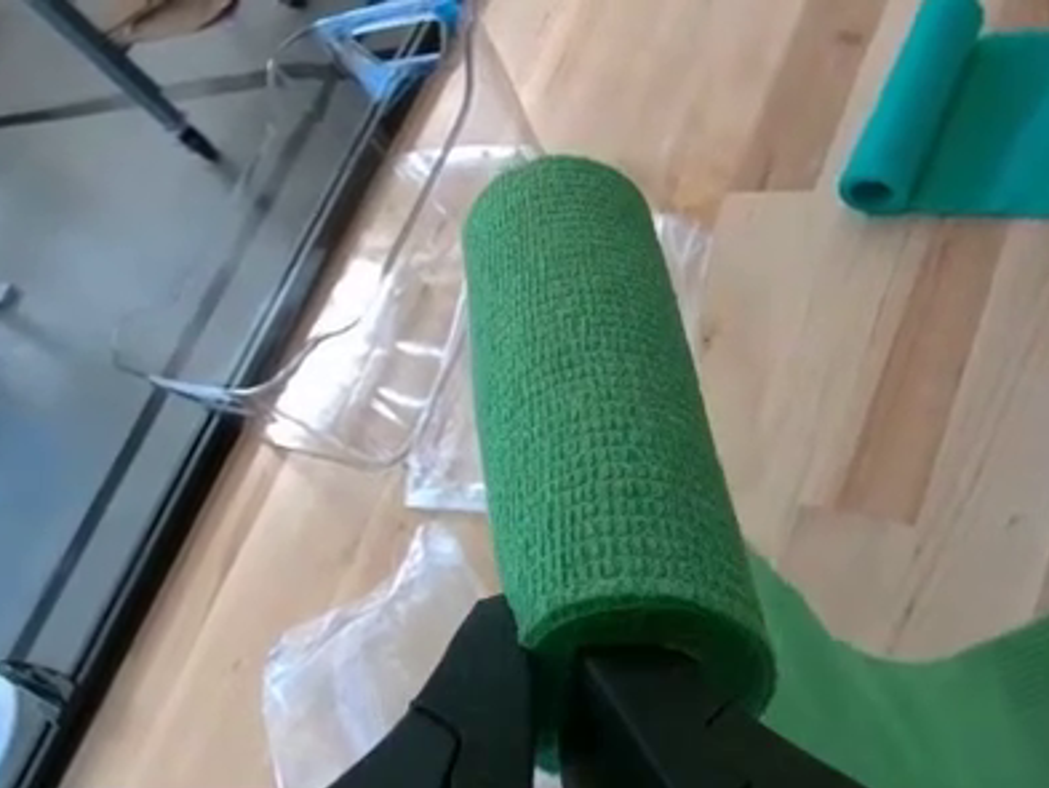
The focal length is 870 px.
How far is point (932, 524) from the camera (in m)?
0.329
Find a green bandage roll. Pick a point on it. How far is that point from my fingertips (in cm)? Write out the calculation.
Where the fingertips would meet: pixel (531, 639), depth ≈ 11.0 cm
Green bandage roll: pixel (609, 503), depth ≈ 9.9 cm
Ahead = object depth - fingertip depth = 9.9 - 11.0 = -1.1 cm
Right of the fingertips ≈ 0.8 cm
Down from the fingertips ≈ -1.7 cm
Straight-line distance = sqrt(ahead^2 + right^2 + down^2) = sqrt((-1.1)^2 + 0.8^2 + (-1.7)^2) = 2.2 cm
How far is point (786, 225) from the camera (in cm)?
42.1
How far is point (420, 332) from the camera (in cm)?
52.8
